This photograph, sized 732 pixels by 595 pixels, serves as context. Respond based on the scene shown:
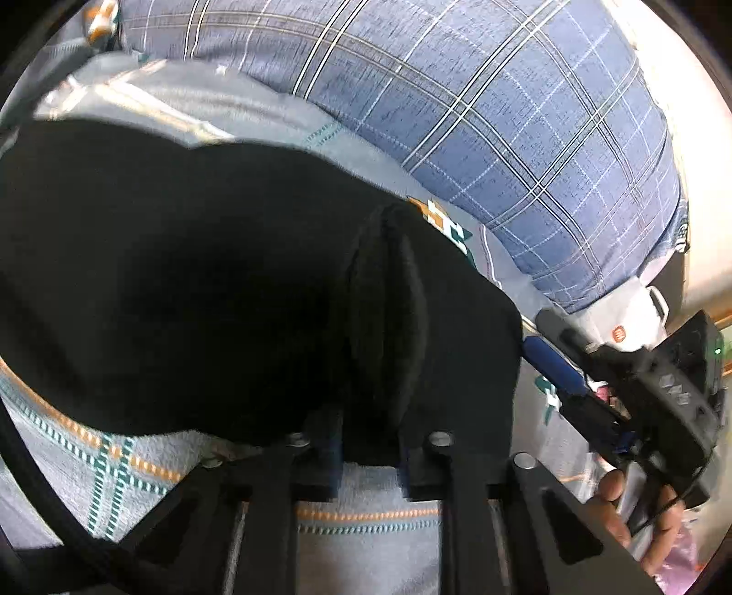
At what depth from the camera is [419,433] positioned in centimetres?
8.2

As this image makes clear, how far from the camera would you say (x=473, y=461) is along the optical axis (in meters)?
0.066

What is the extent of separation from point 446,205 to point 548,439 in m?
0.345

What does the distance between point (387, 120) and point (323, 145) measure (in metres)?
0.092

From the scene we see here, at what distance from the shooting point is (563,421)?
32.9cm

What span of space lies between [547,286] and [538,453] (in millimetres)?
331

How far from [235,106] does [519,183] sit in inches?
13.93

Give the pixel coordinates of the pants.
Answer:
(183, 284)

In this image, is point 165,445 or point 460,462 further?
point 165,445

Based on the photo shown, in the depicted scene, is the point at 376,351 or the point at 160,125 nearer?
the point at 376,351

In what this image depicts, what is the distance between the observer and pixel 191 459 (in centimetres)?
10.6

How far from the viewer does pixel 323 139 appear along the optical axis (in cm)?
23.4

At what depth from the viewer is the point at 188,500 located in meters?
0.050

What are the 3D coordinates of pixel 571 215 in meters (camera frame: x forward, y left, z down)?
(0.335, -0.324, -0.155)

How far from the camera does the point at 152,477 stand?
91 mm

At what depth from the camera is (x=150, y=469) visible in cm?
9.2

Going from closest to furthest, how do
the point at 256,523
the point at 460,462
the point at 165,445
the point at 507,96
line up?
the point at 256,523 → the point at 460,462 → the point at 165,445 → the point at 507,96

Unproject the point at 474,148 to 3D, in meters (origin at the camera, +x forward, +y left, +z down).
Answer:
(0.282, -0.134, -0.203)
